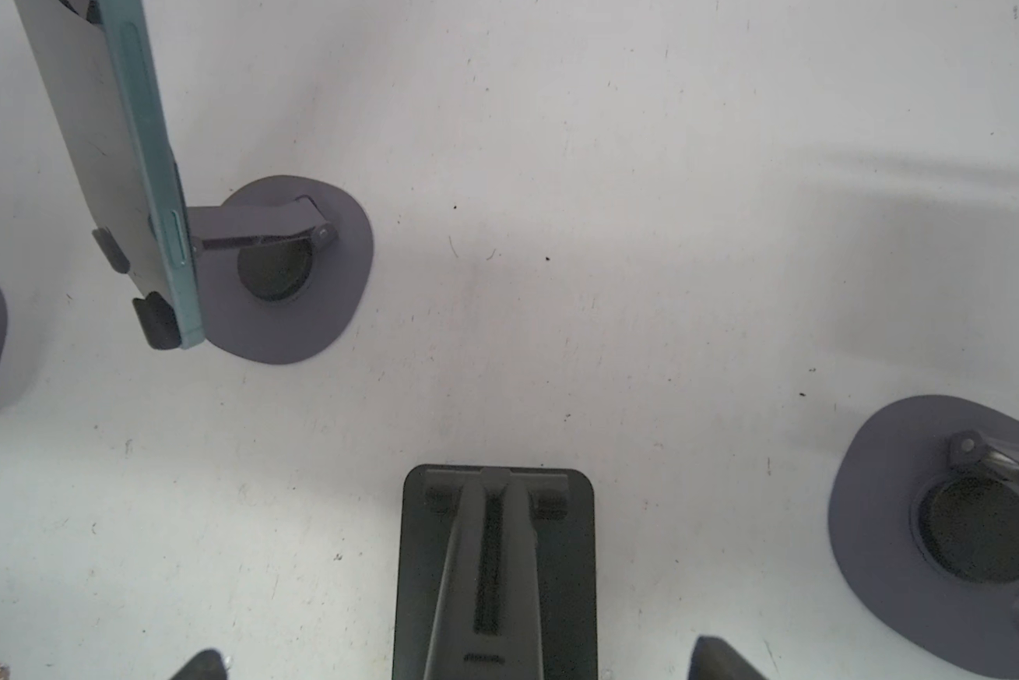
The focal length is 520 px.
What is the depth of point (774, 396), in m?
0.20
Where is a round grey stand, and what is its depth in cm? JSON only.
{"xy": [286, 267], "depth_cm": 22.5}
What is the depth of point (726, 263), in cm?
21.2
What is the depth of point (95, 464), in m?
0.22
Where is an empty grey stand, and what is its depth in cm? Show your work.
Pixel: (950, 534)
Edge pixels: (976, 672), (993, 411)
Span in pixels = √((993 - 976)² + (672 - 411)²) = 262 px
Actual span ≈ 8.6 cm
Depth = focal length · actual span / span in pixels = 520 · 8.6 / 262 = 17.1 cm
